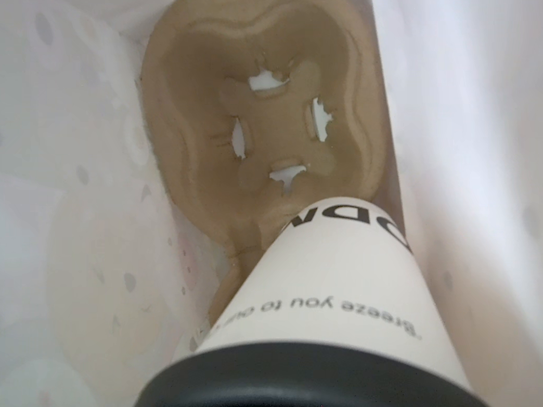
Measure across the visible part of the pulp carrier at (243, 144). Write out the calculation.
True size ≈ 11.7 cm
Endpoints: (160, 170), (385, 101)
Apparent size = √((385 − 160)² + (170 − 101)²) = 235 px
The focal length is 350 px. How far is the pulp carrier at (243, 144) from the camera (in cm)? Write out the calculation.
Depth = focal length × true size ÷ apparent size = 350 × 11.7 ÷ 235 = 17.4 cm
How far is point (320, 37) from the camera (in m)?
0.155
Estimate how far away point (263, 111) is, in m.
0.184
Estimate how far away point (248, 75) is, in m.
0.175
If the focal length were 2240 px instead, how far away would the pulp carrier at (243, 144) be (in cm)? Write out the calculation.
Depth = focal length × true size ÷ apparent size = 2240 × 11.7 ÷ 235 = 111.5 cm
